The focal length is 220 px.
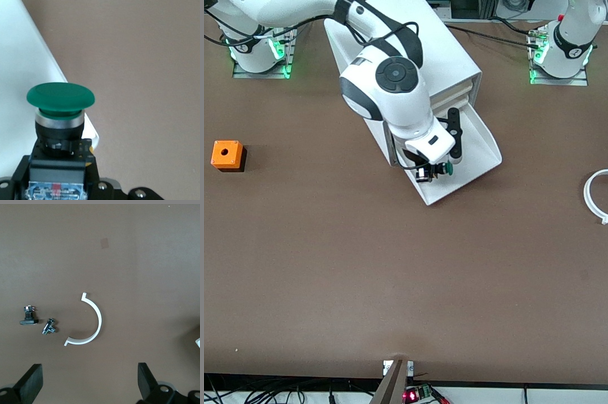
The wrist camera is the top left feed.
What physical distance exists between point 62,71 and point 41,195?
24.6 cm

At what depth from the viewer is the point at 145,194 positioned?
4.39 inches

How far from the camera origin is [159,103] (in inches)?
14.82

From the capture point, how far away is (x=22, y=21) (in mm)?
287

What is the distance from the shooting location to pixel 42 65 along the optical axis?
0.29m

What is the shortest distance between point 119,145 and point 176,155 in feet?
0.33

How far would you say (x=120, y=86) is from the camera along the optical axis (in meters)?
0.36

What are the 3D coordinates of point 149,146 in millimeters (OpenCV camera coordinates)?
(81, 76, 376)

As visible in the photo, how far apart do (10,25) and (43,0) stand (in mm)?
89

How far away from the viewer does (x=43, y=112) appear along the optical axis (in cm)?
12.3

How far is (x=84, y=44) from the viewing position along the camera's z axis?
1.155 ft

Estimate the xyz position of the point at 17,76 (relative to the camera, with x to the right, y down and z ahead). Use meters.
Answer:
(-0.112, -0.032, 0.284)

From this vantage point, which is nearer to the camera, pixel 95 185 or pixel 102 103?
pixel 95 185

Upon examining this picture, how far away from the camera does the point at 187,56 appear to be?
1.259 ft

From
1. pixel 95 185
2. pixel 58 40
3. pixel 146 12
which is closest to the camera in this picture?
pixel 95 185

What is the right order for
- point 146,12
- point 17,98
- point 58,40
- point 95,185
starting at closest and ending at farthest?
point 95,185
point 17,98
point 58,40
point 146,12

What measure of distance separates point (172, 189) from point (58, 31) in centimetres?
32.2

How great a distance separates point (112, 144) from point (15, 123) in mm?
160

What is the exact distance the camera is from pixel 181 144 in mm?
385

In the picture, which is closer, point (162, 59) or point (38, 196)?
point (38, 196)

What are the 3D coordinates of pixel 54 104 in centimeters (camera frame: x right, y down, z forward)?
(-2.5, 0.2, 11.7)
